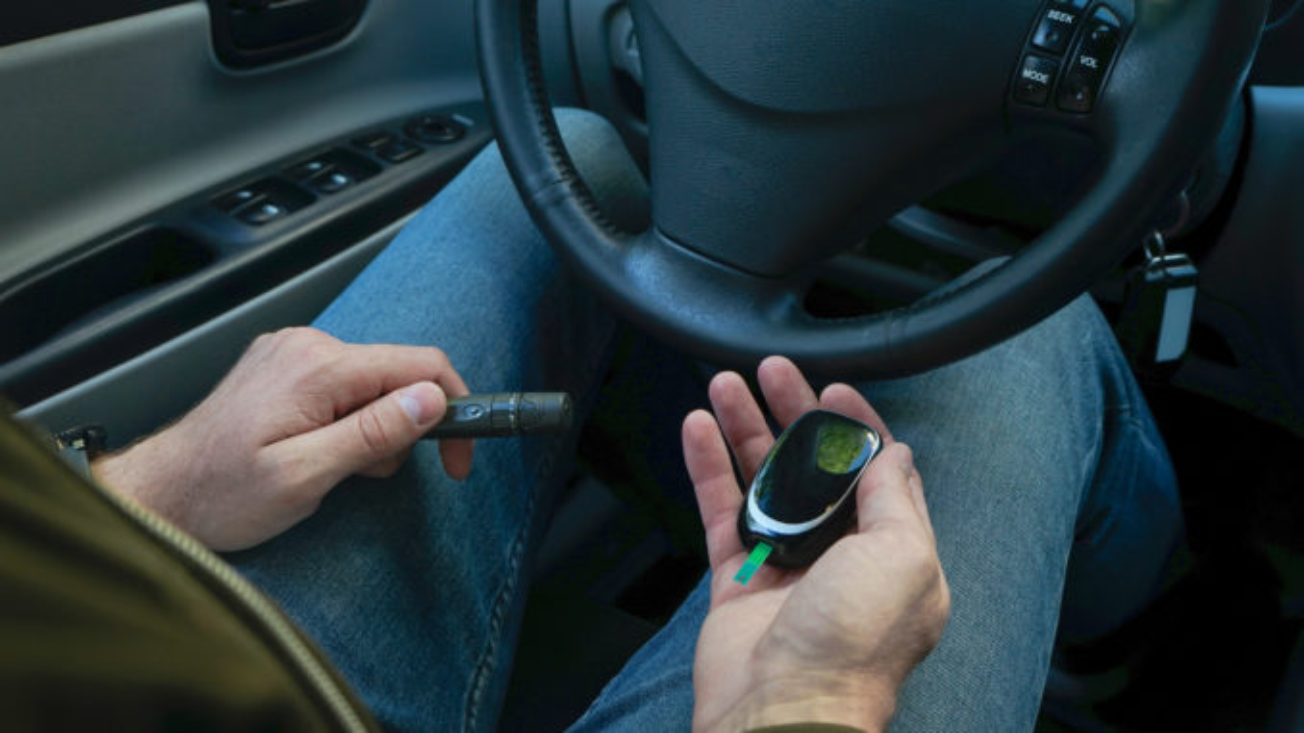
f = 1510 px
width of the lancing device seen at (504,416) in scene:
1.9 centimeters.
